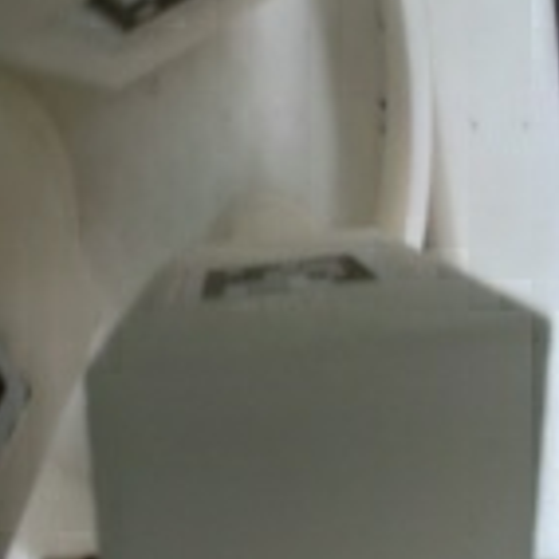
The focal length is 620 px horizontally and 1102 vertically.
The z-distance from the camera to the spot at pixel <474, 179> is 10.8 cm.
Measured point to point, the spot at pixel <501, 61> and the spot at pixel <61, 92> are 8.2 cm apart.
Along the optical axis, the spot at pixel <222, 108> lies beyond the spot at pixel <501, 61> by 2.1 cm.
A straight line from the spot at pixel <344, 143> to the spot at pixel <549, 411> would be 4.8 cm long.
The distance from the spot at pixel <312, 183> to the spot at pixel <222, 108> is 2.1 cm.
